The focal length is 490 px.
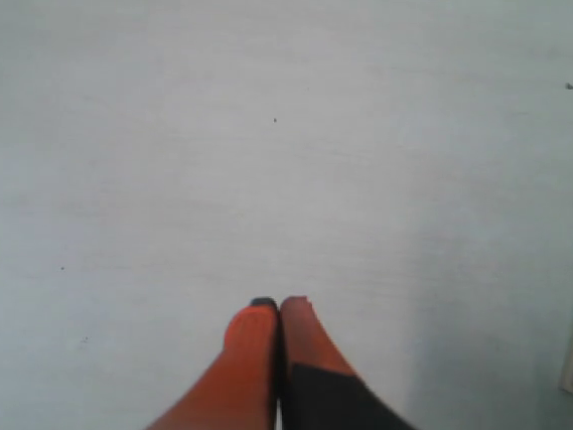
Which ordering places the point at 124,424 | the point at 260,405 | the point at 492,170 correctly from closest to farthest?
the point at 260,405, the point at 124,424, the point at 492,170

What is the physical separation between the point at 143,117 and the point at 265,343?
24.1 centimetres

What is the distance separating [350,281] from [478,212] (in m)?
0.106

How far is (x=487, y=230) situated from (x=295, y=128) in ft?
0.479

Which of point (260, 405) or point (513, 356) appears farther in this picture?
point (513, 356)

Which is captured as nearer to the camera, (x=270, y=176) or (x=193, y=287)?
(x=193, y=287)

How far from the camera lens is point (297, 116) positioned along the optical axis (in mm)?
328

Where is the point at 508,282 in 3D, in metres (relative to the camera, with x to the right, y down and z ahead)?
(0.145, 0.044, 0.331)

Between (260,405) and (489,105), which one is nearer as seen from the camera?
(260,405)

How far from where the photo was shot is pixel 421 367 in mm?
303

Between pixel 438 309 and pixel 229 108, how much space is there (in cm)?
18.4

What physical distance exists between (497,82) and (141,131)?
262 millimetres

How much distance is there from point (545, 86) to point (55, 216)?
35.8 centimetres

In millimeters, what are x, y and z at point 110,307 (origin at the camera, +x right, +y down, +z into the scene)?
(-96, 50, 270)

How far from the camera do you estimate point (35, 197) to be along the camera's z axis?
27.5 centimetres

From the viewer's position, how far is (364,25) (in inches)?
14.17

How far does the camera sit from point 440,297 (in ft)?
1.041

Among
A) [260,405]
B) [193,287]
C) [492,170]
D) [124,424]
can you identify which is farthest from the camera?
[492,170]

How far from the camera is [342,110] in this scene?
0.337 meters

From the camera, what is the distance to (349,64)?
1.142ft

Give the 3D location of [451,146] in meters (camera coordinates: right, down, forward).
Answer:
(0.115, -0.048, 0.350)

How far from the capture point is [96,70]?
30.3 cm

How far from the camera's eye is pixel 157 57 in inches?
12.39
